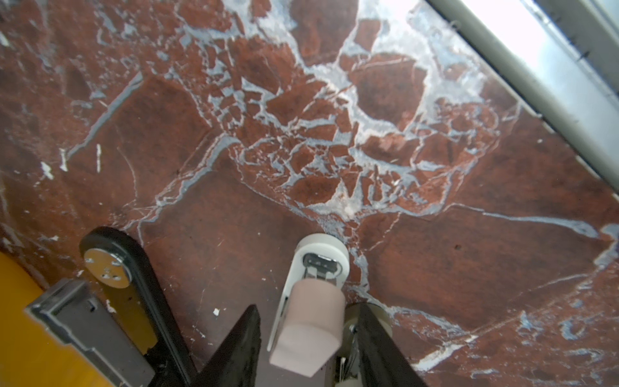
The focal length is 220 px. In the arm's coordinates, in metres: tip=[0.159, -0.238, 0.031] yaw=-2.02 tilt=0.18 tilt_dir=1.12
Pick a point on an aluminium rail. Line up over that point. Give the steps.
Aluminium rail: at (552, 76)
Where the gripper would land: (306, 318)
Error right in the image ≈ 0.073 m
Error up in the image ≈ 0.087 m
Image right, in the arm's axes = (cos(yaw), sin(yaw)) = (cos(-2.02), sin(-2.02)) = (-0.434, -0.901)
Image up, in the arm's axes = (-sin(yaw), cos(yaw)) = (0.901, -0.434)
Move = error right * image right + error up * image up = 0.073 * (-0.434, -0.901) + 0.087 * (0.901, -0.434) = (0.047, -0.104) m
New position = tip + move = (0.159, -0.238) + (0.047, -0.104) = (0.206, -0.342) m
Distance to move = sqrt(0.047^2 + (-0.104)^2) = 0.114 m
Lined up before moving (within 0.02 m)? 0.114 >= 0.02, so no
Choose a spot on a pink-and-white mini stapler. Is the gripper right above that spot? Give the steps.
Pink-and-white mini stapler: at (311, 311)
Where the gripper would land: (306, 318)
Error right in the image ≈ 0.003 m
Error up in the image ≈ 0.021 m
Image right, in the arm's axes = (cos(yaw), sin(yaw)) = (cos(-2.02), sin(-2.02)) = (-0.434, -0.901)
Image up, in the arm's axes = (-sin(yaw), cos(yaw)) = (0.901, -0.434)
Move = error right * image right + error up * image up = 0.003 * (-0.434, -0.901) + 0.021 * (0.901, -0.434) = (0.018, -0.012) m
New position = tip + move = (0.159, -0.238) + (0.018, -0.012) = (0.177, -0.250) m
Distance to move = sqrt(0.018^2 + (-0.012)^2) = 0.022 m
Lined up (within 0.02 m)? 0.022 >= 0.02, so no
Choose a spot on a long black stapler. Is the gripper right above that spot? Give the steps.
Long black stapler: at (140, 284)
Where the gripper would land: (306, 318)
Error right in the image ≈ -0.105 m
Error up in the image ≈ -0.020 m, after correcting for the viewing angle (in raw pixels, the point is above the landing spot)
Image right, in the arm's axes = (cos(yaw), sin(yaw)) = (cos(-2.02), sin(-2.02)) = (-0.434, -0.901)
Image up, in the arm's axes = (-sin(yaw), cos(yaw)) = (0.901, -0.434)
Move = error right * image right + error up * image up = -0.105 * (-0.434, -0.901) + (-0.020) * (0.901, -0.434) = (0.028, 0.103) m
New position = tip + move = (0.159, -0.238) + (0.028, 0.103) = (0.187, -0.135) m
Distance to move = sqrt(0.028^2 + 0.103^2) = 0.107 m
Lined up (within 0.02 m)? 0.107 >= 0.02, so no
